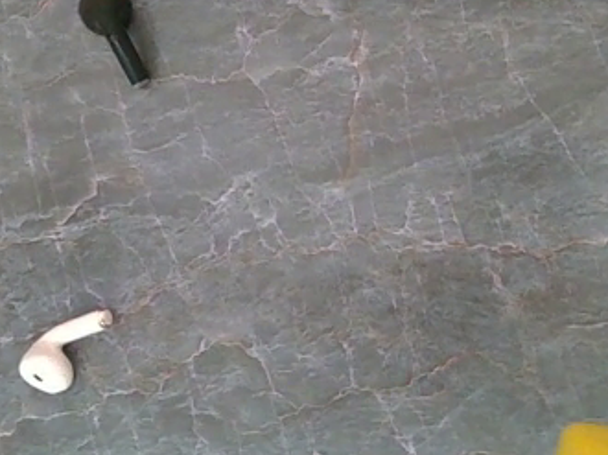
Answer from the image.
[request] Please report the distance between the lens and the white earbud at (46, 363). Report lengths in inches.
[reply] The white earbud at (46, 363) sits about 8.4 in away.
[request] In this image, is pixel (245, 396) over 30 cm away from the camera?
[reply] no
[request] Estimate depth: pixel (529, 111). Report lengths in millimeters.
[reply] I'd say 183 mm.
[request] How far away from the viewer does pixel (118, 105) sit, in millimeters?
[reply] Estimated at 215 mm.
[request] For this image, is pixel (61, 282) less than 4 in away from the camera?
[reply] no
